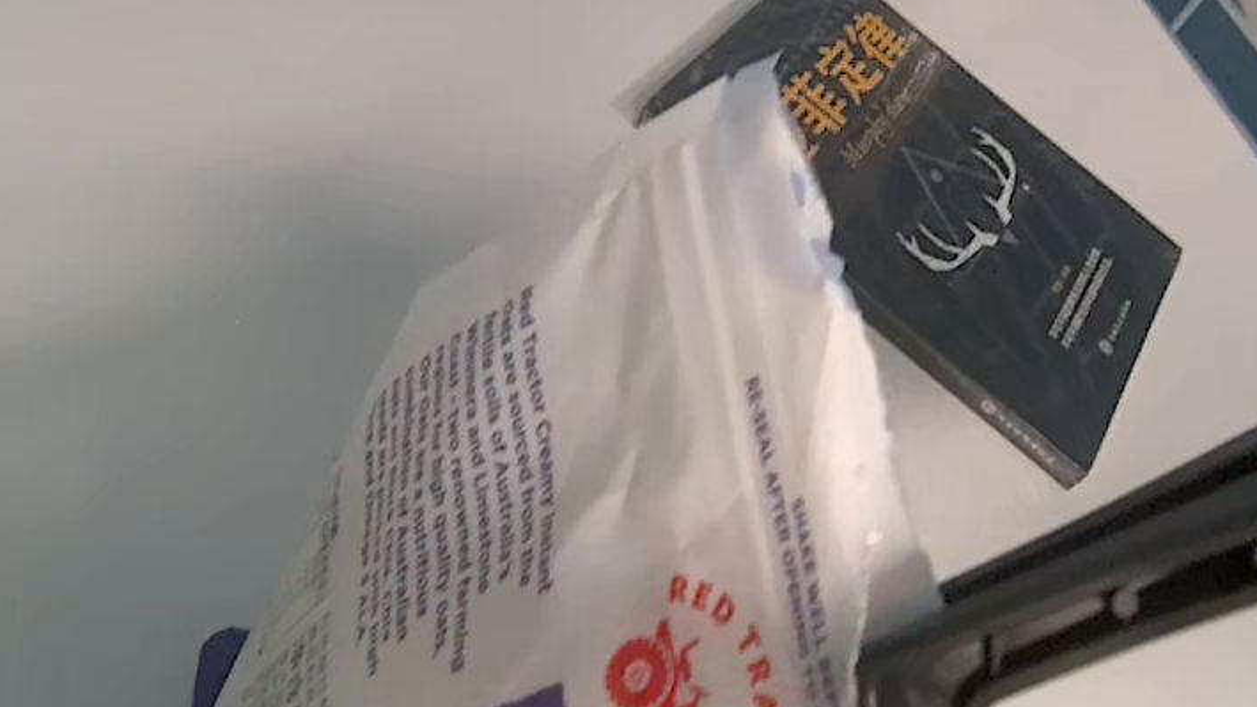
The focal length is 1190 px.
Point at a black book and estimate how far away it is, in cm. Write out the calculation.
Pixel: (1013, 277)
Endpoints: (723, 35), (1129, 373)
Span in pixels = √((1129 − 723)² + (373 − 35)²) = 528 px
Actual span ≈ 20.4 cm
Depth = focal length × actual span ÷ span in pixels = 1190 × 20.4 ÷ 528 = 46.0 cm
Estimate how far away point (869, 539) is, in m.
0.129
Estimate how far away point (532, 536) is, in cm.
14.3
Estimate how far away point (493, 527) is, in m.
0.147
